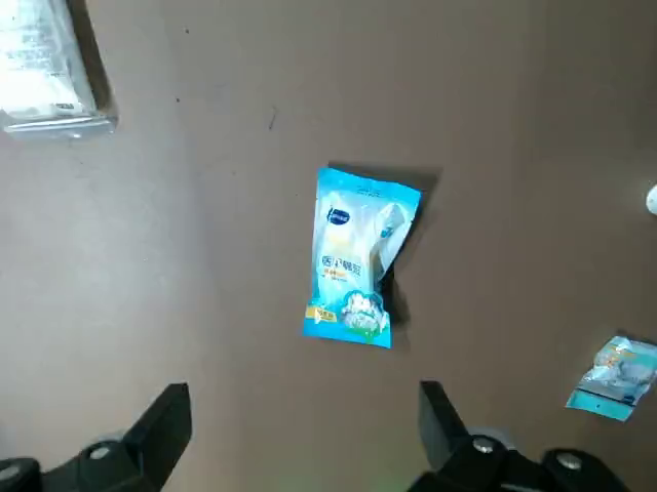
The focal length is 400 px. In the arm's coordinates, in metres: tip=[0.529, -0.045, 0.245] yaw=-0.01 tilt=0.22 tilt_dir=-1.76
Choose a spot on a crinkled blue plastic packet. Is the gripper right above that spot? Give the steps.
Crinkled blue plastic packet: pixel (363, 214)
Going straight down, the gripper lands at: (331, 224)
Error right in the image ~ 0.031 m
Error up in the image ~ 0.010 m
Image right, in the arm's axes = (cos(yaw), sin(yaw)) = (cos(-0.01), sin(-0.01)) = (1.000, -0.010)
Image up, in the arm's axes = (-sin(yaw), cos(yaw)) = (0.010, 1.000)
Move = error right * image right + error up * image up = 0.031 * (1.000, -0.010) + 0.010 * (0.010, 1.000) = (0.031, 0.010) m
Target = tip + move = (0.529, -0.045) + (0.031, 0.010) = (0.560, -0.035) m
Distance to move = sqrt(0.031**2 + 0.010**2) = 0.033 m
Lined up (within 0.02 m)? 0.033 >= 0.02, so no
